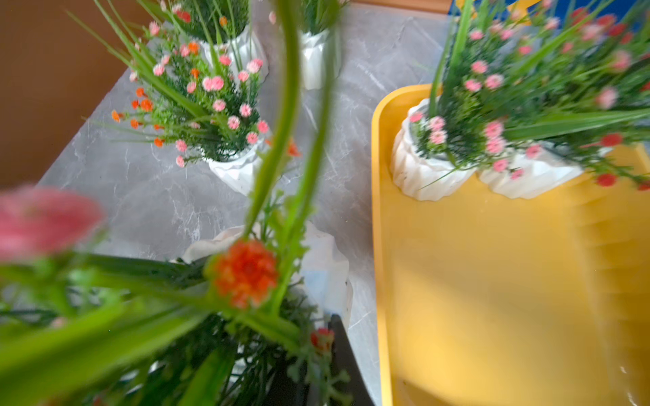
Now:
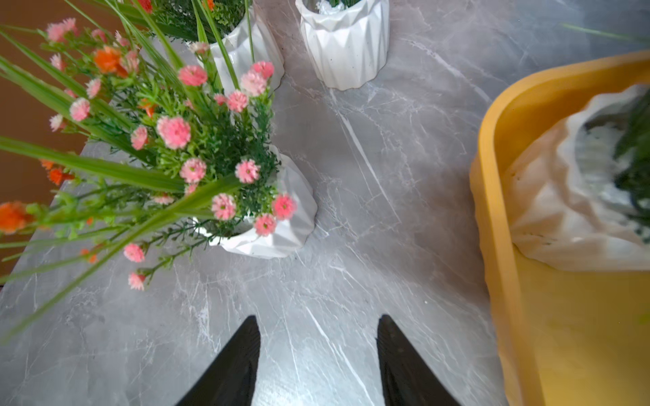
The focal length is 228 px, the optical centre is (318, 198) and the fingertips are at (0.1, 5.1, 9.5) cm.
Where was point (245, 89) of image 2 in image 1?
[248, 70]
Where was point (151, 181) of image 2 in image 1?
[195, 109]
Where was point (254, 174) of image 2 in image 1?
[249, 112]
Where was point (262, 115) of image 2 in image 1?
[254, 86]
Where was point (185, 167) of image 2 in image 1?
[215, 103]
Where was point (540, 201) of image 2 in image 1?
[399, 151]
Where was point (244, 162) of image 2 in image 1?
[244, 105]
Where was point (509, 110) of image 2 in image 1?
[390, 107]
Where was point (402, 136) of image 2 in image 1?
[344, 123]
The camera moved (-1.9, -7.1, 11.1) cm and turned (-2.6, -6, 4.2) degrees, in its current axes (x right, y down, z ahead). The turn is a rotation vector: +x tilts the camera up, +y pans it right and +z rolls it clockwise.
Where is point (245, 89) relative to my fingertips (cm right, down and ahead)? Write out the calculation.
Same point in image 1: (248, 70)
Lens distortion: small, but non-square pixels can throw off triangulation
Estimated depth ≈ 10.7 cm
Right of the camera ≈ -3.4 cm
Down from the camera ≈ -4.8 cm
Offset = (right, down, depth) − fingertips = (-3.4, -4.8, 10.7) − (0.1, 5.1, 9.5) = (-3.5, -9.9, 1.2) cm
Would closing now pinch that exact spot? no
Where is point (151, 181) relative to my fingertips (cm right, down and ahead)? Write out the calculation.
Same point in image 1: (195, 109)
Lens distortion: small, but non-square pixels can throw off triangulation
Estimated depth ≈ 10.5 cm
Right of the camera = (x − centre x) × depth / focal length = (151 − 318) × 10.5 / 228 = -7.7 cm
Down from the camera = (y − centre y) × depth / focal length = (181 − 198) × 10.5 / 228 = -0.8 cm
Offset = (right, down, depth) − fingertips = (-7.7, -0.8, 10.5) − (0.1, 5.1, 9.5) = (-7.8, -5.9, 1.0) cm
Would closing now pinch that exact spot? no
